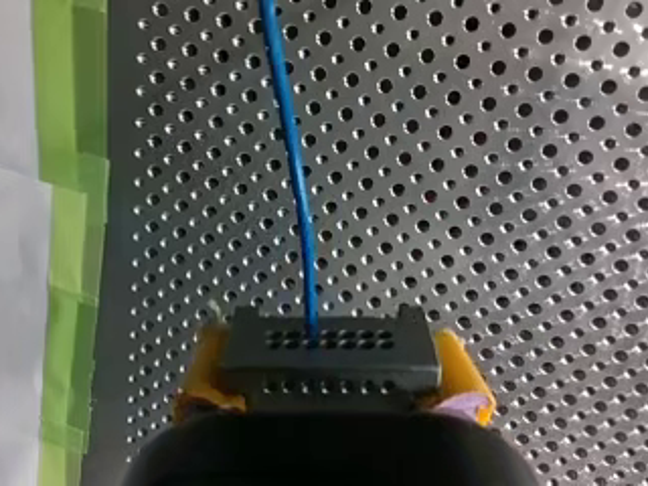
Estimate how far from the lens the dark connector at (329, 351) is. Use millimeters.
117mm
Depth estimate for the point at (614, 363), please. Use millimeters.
395mm
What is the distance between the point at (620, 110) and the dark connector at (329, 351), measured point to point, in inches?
11.6in
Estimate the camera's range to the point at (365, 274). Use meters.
0.404m
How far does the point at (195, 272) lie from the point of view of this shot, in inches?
16.8in
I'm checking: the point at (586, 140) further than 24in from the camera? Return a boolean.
false
